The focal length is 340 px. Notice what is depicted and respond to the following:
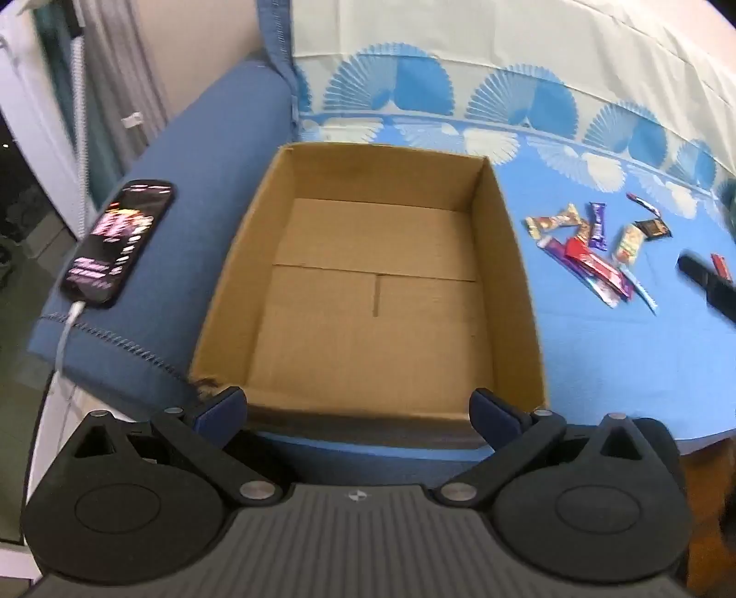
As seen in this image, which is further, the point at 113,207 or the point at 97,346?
the point at 113,207

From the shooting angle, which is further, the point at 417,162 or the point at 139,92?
the point at 139,92

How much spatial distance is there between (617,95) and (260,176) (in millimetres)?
812

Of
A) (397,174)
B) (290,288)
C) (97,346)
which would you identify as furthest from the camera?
(397,174)

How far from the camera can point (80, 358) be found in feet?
0.714

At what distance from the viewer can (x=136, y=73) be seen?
2.058 feet

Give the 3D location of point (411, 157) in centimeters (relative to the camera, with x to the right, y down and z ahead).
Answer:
(6.9, -20.5, 43.1)

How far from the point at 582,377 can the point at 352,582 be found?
0.423 m

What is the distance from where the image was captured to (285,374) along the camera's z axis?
0.349m

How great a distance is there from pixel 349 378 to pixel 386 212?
262 millimetres

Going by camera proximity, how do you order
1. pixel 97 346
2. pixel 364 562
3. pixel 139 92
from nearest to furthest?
1. pixel 364 562
2. pixel 97 346
3. pixel 139 92

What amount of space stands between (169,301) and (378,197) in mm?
333

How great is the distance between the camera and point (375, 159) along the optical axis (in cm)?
44.2

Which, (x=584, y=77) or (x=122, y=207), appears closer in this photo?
(x=122, y=207)

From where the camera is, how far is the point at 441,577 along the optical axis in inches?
1.50

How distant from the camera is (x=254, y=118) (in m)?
0.488

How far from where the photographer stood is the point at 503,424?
10.5 centimetres

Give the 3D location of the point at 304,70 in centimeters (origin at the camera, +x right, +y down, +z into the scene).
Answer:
(-11.5, -49.2, 57.8)

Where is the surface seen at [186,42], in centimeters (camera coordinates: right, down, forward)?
(-49.0, -74.8, 64.6)

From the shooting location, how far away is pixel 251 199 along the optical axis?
423 millimetres

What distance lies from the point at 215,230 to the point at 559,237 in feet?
1.679

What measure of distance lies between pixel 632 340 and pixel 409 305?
13.29 inches

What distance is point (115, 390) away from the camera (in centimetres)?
22.5
